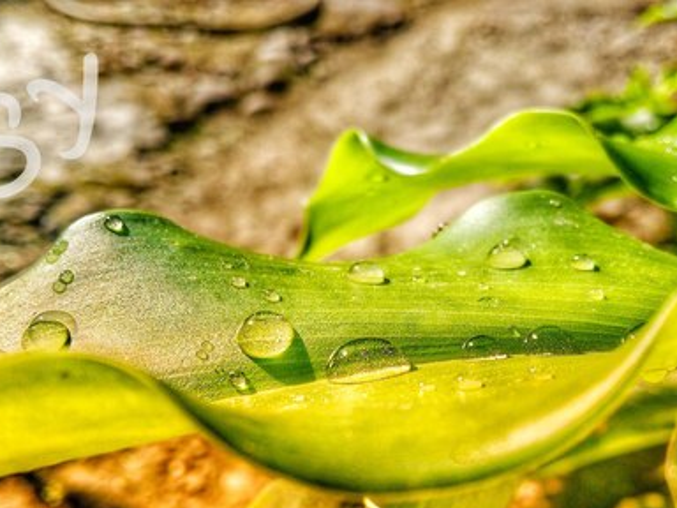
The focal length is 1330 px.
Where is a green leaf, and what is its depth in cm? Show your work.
Position in the image: (416, 177)
Edge pixels: (307, 209), (593, 134)
Apparent size = √((593 - 307)² + (209 - 134)²) = 296 px
Physical size ≈ 2.9 cm
Depth = focal length × physical size / apparent size = 1330 × 2.9 / 296 = 13.0 cm
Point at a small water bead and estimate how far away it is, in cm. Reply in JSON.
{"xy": [365, 362], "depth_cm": 9.9}
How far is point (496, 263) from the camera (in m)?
0.11
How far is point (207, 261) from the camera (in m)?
0.10
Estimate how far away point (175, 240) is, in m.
0.10
